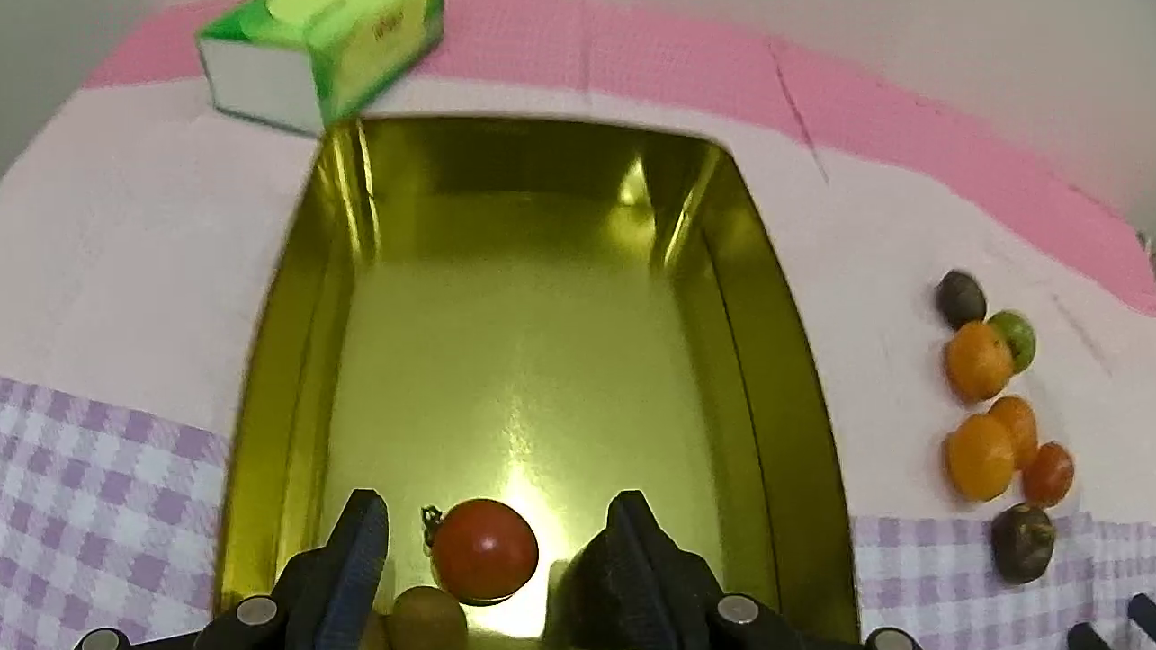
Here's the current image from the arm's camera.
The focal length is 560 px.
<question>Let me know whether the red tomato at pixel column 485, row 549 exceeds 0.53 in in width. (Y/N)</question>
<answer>Y</answer>
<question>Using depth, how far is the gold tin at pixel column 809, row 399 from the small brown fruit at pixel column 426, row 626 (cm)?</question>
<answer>Approximately 13.8 cm.</answer>
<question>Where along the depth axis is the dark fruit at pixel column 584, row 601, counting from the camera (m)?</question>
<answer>0.170 m or so.</answer>
